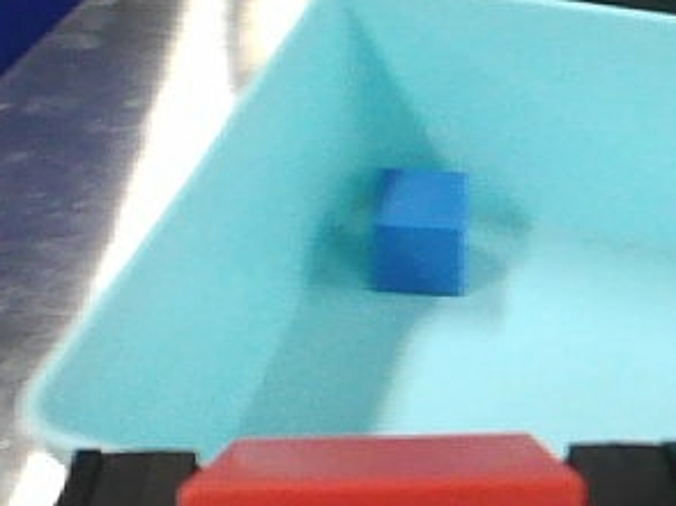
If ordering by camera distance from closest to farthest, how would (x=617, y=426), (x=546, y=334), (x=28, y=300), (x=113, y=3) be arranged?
(x=617, y=426), (x=546, y=334), (x=28, y=300), (x=113, y=3)

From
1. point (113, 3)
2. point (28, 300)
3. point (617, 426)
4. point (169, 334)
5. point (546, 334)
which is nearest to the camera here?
point (169, 334)

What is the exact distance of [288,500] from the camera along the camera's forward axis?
0.089 meters

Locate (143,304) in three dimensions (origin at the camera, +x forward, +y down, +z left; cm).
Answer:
(31.1, 1.4, 5.2)

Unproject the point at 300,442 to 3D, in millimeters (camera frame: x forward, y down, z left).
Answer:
(106, 18, 3)

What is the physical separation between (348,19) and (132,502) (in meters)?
0.347

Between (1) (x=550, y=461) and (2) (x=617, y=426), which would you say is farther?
(2) (x=617, y=426)

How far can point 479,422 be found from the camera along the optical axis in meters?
0.380

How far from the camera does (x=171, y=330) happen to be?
32.7cm

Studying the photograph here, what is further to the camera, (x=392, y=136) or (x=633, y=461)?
(x=392, y=136)

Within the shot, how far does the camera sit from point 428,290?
0.424m

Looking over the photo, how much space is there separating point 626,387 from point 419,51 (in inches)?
5.71

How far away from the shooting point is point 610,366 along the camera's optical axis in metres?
0.396

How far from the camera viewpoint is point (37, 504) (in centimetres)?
36.7

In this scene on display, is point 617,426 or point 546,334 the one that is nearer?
point 617,426

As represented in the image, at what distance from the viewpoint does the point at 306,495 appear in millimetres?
90

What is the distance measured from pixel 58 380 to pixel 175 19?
0.372 meters

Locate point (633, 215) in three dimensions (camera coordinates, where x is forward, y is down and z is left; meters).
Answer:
(0.440, -0.015, -0.115)

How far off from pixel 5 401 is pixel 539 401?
7.25 inches

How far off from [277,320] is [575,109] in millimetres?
136

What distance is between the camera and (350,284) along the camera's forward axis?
0.431 metres

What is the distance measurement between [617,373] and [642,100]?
0.100 m

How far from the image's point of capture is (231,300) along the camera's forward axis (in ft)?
1.202
